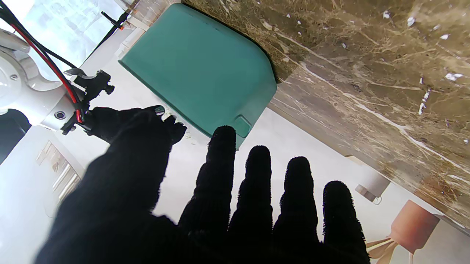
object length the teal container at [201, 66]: 24 cm
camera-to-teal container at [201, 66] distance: 29 cm
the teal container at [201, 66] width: 14 cm
